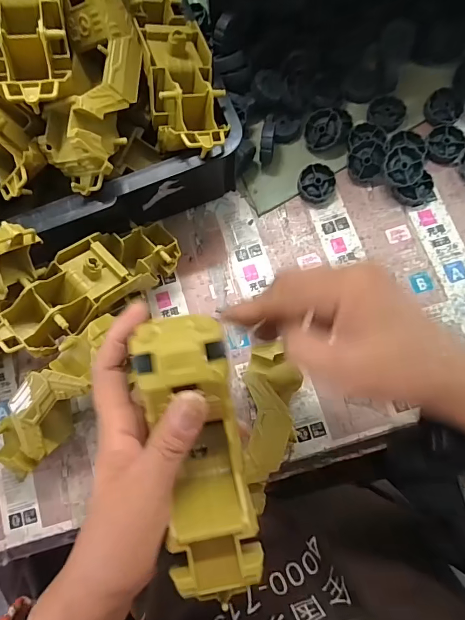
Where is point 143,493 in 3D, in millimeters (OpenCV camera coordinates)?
(-48, 99, 211)

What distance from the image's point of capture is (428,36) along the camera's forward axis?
46.1 cm

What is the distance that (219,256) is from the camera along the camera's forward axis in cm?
43.2

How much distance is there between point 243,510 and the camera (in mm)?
229

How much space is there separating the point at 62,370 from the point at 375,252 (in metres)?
0.32

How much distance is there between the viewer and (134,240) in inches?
14.66

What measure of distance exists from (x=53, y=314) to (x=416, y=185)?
1.237 ft

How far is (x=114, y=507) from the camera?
0.21 m

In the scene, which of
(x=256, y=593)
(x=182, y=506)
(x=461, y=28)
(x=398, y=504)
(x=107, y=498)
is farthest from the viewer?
(x=461, y=28)

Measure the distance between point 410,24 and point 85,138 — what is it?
382mm

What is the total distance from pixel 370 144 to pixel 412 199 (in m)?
0.07

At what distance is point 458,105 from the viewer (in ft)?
1.50

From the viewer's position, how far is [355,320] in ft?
0.73

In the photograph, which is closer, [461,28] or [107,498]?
[107,498]

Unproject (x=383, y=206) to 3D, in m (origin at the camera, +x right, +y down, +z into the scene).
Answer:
(0.156, -0.107, 0.440)

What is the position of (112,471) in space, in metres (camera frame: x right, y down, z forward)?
(-0.069, 0.092, 0.221)

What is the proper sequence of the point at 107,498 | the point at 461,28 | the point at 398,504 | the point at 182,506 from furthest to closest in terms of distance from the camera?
the point at 461,28 > the point at 398,504 > the point at 182,506 > the point at 107,498

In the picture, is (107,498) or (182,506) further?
(182,506)

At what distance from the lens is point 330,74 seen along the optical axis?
0.46 meters

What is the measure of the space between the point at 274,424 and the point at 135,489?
14.9 cm

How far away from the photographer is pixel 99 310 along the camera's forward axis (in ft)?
1.05

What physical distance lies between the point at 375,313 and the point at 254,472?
177 mm

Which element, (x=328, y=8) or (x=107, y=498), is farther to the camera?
(x=328, y=8)
